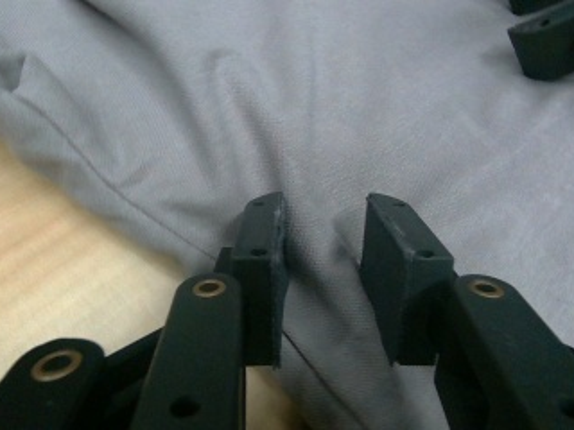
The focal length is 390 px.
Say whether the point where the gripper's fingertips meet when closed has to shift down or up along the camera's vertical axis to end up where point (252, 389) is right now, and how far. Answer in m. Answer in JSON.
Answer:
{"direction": "down", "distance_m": 0.033}

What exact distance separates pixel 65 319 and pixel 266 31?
0.12 meters

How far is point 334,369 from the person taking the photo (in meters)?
0.09

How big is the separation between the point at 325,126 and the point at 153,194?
0.06m

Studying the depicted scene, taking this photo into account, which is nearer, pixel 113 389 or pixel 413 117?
pixel 113 389

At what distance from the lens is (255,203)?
0.09 m

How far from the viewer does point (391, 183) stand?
115 mm

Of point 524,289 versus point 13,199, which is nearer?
point 524,289

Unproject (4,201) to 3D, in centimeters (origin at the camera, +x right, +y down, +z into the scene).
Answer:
(-9.1, -0.4, 12.5)

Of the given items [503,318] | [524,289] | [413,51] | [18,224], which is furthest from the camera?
[413,51]

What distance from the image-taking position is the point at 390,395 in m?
0.09

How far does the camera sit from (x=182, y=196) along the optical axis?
105mm

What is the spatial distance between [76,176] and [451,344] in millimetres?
100

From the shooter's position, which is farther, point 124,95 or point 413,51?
point 413,51

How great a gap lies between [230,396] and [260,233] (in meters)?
0.04

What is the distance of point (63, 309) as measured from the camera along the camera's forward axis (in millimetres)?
109

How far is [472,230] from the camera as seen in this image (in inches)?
4.21

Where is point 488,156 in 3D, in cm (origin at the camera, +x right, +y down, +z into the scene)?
(6.4, -1.8, 12.2)

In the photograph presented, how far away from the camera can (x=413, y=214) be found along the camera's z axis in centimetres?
8.8

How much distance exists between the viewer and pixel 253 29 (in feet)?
0.50

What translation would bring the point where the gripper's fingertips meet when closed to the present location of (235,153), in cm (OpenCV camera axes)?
(-2.5, -2.6, 0.0)

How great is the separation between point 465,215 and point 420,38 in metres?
0.09

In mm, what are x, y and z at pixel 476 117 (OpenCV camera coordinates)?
(65, -34, 133)

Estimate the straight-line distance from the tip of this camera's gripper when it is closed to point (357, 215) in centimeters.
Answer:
1.3

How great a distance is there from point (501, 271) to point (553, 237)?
0.02 metres

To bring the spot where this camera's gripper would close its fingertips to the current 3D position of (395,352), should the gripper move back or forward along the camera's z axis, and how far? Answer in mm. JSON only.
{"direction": "back", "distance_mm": 36}

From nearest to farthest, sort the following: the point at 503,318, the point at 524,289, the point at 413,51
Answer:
the point at 503,318 < the point at 524,289 < the point at 413,51
